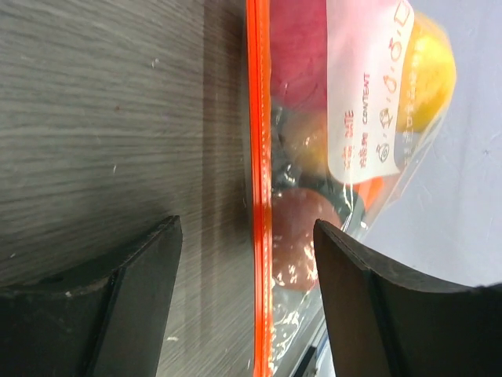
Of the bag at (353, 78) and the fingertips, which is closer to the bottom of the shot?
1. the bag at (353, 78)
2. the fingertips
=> 2. the fingertips
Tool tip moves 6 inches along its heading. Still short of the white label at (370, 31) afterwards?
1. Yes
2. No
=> 2. No
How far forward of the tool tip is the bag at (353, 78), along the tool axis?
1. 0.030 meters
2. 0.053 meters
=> 2. 0.053 meters
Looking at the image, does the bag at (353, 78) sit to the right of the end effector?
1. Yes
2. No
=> 1. Yes
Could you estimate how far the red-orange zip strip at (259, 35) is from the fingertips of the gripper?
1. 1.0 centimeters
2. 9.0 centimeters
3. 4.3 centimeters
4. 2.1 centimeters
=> 2. 9.0 centimeters
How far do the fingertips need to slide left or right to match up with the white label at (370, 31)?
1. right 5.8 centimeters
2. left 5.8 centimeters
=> 1. right 5.8 centimeters
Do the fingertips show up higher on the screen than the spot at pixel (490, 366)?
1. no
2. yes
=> 2. yes
